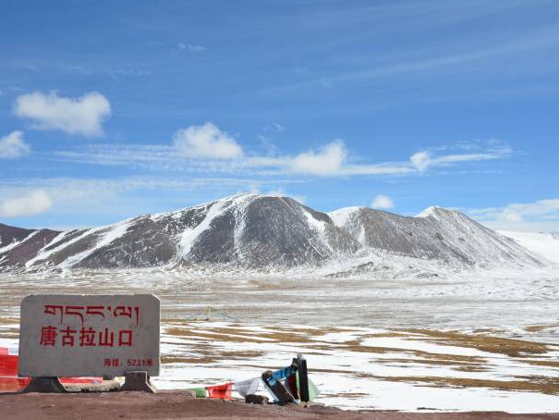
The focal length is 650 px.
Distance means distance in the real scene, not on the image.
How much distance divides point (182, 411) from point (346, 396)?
25.7 ft

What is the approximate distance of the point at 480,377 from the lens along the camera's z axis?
26490 millimetres

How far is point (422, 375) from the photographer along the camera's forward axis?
26.9m

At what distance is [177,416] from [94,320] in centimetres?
411

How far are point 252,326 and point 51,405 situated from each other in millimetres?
45130

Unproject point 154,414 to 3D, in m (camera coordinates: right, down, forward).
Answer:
(-2.54, 4.17, 13.21)

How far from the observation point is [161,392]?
52.5ft

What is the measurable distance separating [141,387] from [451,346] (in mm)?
30437

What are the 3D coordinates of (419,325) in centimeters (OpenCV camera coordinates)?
(1358, 1121, 6351)

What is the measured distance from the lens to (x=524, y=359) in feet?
117

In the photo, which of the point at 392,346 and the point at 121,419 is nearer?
the point at 121,419

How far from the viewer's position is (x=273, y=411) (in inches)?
569

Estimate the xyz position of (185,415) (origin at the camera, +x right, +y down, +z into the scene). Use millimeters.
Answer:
(-1930, 4210, 13289)

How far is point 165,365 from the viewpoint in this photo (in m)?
27.0

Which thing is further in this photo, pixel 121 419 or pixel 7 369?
pixel 7 369

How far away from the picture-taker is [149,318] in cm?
1610

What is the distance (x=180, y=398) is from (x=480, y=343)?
34167 millimetres

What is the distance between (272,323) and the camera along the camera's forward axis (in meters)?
63.0

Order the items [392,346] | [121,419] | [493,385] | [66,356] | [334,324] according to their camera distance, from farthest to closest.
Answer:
[334,324] → [392,346] → [493,385] → [66,356] → [121,419]

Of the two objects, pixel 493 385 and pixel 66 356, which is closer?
pixel 66 356

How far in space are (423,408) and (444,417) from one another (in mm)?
4449

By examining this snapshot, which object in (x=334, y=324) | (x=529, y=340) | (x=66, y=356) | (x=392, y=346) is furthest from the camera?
(x=334, y=324)

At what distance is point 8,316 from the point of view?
65048 mm
